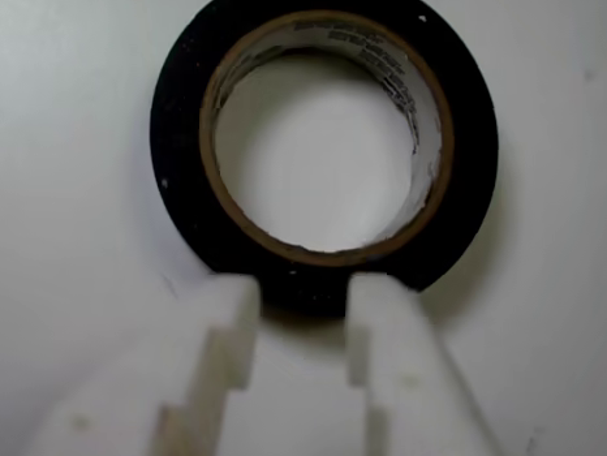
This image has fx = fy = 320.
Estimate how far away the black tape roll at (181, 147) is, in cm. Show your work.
Physical size: about 18.1 cm
Opposite edges: (159, 192), (485, 85)
Size in the image = sqrt((485 - 159)^2 + (192 - 85)^2) = 343 px
Depth = focal length * physical size / size in the image = 320 * 18.1 / 343 = 16.9 cm
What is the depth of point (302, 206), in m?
0.189
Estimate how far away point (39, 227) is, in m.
0.169
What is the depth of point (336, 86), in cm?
19.9
